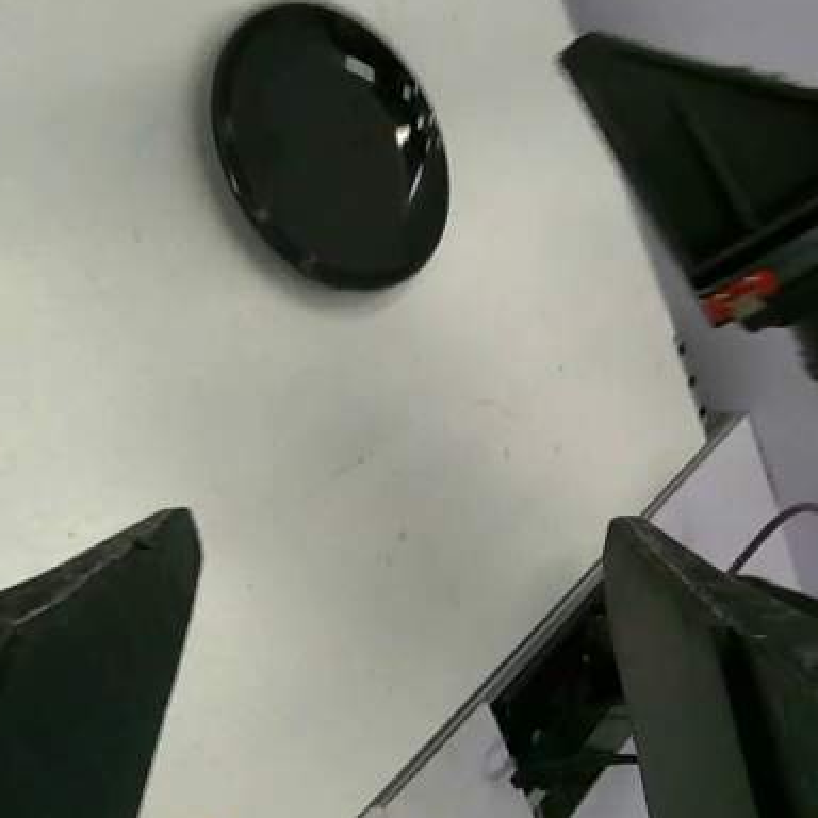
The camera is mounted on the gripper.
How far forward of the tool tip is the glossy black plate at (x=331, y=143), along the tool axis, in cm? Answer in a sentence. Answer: The remaining forward travel before the fingers are even with the glossy black plate at (x=331, y=143) is 31.1 cm.
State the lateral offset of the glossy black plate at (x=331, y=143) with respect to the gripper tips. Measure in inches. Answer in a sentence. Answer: In the left-right direction, the glossy black plate at (x=331, y=143) is displaced from the claw by 1.8 in to the left.
